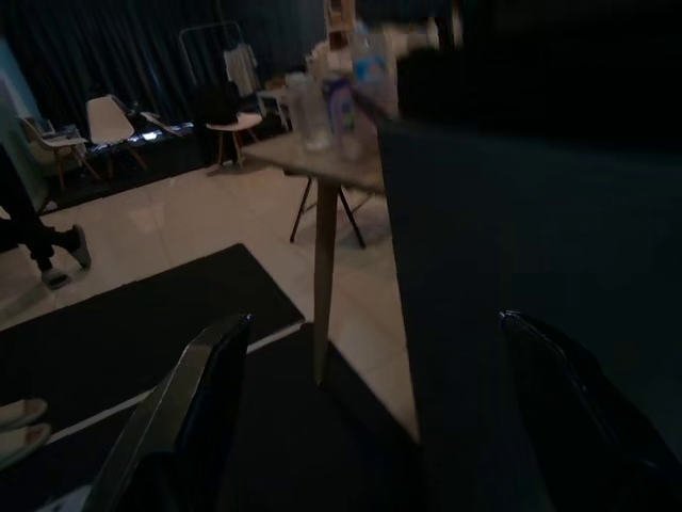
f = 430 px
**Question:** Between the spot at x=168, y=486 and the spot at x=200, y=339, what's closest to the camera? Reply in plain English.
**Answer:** It looks like the spot at x=168, y=486 is nearer.

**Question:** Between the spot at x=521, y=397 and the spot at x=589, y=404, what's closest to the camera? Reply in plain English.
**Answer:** It looks like the spot at x=589, y=404 is nearer.

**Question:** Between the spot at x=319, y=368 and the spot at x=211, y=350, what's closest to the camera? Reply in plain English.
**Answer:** It looks like the spot at x=211, y=350 is nearer.

